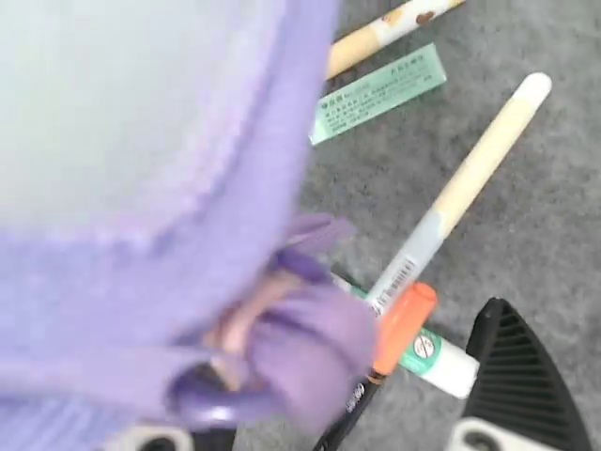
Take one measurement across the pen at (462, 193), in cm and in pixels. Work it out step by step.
Actual span ~ 1.3 cm
Edge pixels: (447, 182), (473, 201)
Span in pixels = sqrt((473 - 447)**2 + (201 - 182)**2) = 32 px
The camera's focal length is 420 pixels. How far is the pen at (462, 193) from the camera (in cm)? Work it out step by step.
Distance from the camera = focal length * actual span / span in pixels = 420 * 1.3 / 32 = 17.1 cm
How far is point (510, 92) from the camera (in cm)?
18.4
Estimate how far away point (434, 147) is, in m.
0.188
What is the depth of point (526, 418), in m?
0.079
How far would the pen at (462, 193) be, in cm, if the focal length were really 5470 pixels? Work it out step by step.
Distance from the camera = focal length * actual span / span in pixels = 5470 * 1.3 / 32 = 222.2 cm
